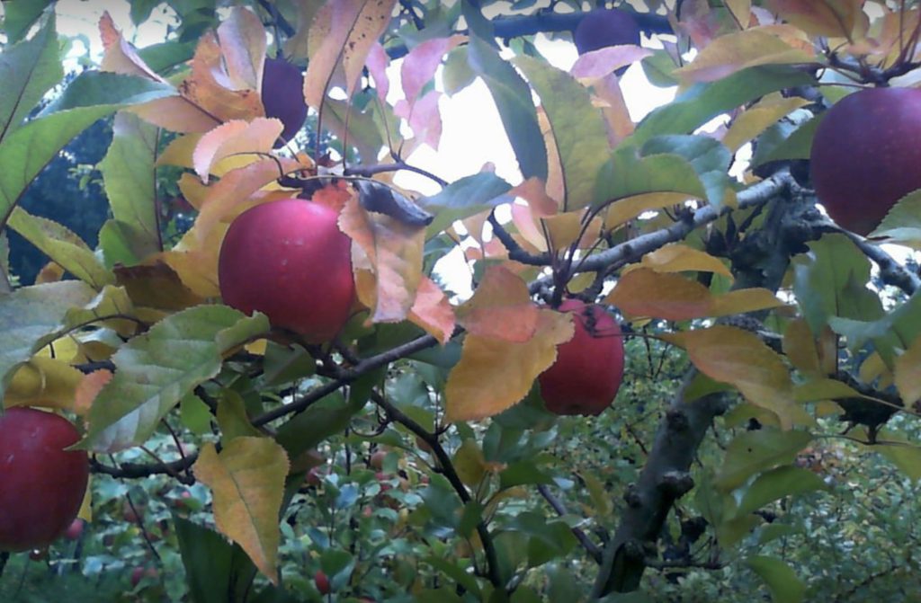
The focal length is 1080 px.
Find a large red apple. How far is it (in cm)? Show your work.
Pixel: (290, 267)
Opposite edges: (237, 217), (344, 323)
Apparent size = √((344 − 237)² + (323 − 217)²) = 151 px
Physical size ≈ 7.2 cm
Depth = focal length × physical size / apparent size = 1080 × 7.2 / 151 = 51.5 cm
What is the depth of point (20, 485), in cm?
56.7
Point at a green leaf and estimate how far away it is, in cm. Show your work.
Pixel: (163, 372)
Opposite edges: (82, 444), (236, 311)
Apparent size = √((236 − 82)² + (444 − 311)²) = 203 px
Physical size ≈ 9.3 cm
Depth = focal length × physical size / apparent size = 1080 × 9.3 / 203 = 49.5 cm
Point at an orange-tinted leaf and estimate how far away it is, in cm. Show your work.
Pixel: (681, 297)
Opposite edges: (611, 292), (780, 305)
Apparent size = √((780 − 611)² + (305 − 292)²) = 169 px
Physical size ≈ 9.2 cm
Depth = focal length × physical size / apparent size = 1080 × 9.2 / 169 = 58.8 cm
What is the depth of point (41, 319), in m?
0.543
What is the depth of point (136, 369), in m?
0.488
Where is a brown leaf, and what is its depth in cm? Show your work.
Pixel: (502, 368)
Opposite edges: (447, 409), (571, 318)
Apparent size = √((571 − 447)² + (409 − 318)²) = 154 px
Physical size ≈ 7.5 cm
Depth = focal length × physical size / apparent size = 1080 × 7.5 / 154 = 52.6 cm
